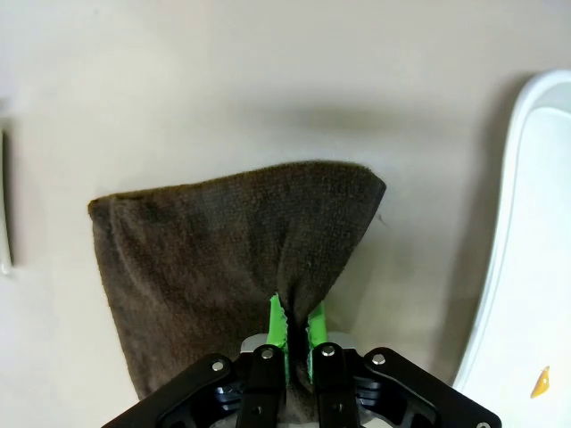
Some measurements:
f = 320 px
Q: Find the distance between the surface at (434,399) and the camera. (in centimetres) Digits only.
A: 7.3
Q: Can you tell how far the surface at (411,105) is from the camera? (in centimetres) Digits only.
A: 13.7
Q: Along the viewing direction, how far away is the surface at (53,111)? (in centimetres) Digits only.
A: 16.1
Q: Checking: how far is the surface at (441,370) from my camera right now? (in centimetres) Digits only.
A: 15.9
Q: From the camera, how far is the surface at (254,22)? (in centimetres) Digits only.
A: 13.8
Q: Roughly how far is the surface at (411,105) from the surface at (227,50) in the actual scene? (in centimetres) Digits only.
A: 9.2
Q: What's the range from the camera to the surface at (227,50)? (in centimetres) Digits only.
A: 14.3
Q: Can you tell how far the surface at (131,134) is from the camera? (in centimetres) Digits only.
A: 15.7
